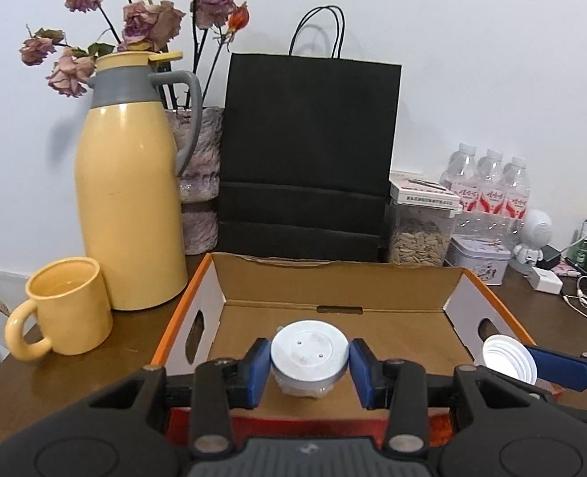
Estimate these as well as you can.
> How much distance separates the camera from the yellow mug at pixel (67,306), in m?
Roughly 0.274 m.
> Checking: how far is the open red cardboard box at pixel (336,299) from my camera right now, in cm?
Roughly 40.8 cm.
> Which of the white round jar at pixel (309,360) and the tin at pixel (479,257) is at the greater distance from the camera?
The tin.
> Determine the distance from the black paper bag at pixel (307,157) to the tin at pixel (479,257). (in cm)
Roughly 32.2 cm.
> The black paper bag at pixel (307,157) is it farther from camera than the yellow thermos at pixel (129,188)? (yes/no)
Yes.
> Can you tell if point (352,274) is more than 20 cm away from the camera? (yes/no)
Yes.
